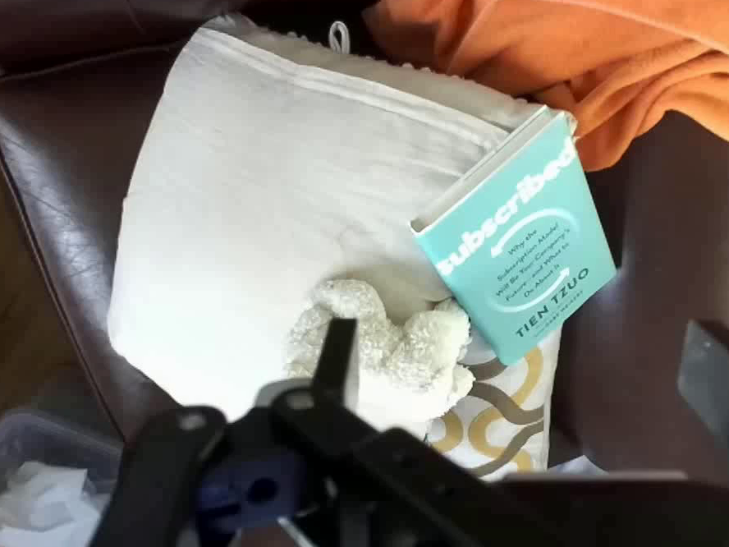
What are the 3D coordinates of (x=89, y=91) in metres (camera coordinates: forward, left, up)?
(0.751, 0.330, 0.220)

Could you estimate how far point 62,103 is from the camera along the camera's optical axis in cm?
75.0

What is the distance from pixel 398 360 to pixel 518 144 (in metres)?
0.205

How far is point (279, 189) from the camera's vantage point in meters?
0.603

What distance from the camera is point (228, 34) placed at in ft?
2.242

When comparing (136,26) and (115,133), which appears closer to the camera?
(136,26)

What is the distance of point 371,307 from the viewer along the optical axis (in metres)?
0.523

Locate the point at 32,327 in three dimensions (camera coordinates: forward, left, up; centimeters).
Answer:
(124.9, 66.0, -10.8)

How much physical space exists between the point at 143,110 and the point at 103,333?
0.309 meters

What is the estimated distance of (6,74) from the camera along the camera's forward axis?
763 millimetres

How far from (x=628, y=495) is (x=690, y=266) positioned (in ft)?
2.039

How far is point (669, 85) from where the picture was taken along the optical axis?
535 millimetres

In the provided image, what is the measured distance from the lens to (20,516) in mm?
1023

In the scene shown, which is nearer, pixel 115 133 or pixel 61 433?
pixel 115 133

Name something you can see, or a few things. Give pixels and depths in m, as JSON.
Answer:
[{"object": "patterned pillow", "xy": [497, 411], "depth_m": 0.699}, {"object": "white plush toy", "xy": [382, 346], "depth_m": 0.505}, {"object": "teal book", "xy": [522, 238], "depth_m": 0.540}]

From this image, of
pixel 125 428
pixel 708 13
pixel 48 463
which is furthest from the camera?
pixel 48 463

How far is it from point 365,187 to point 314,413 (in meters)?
0.460

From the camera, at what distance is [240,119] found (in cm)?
64.0
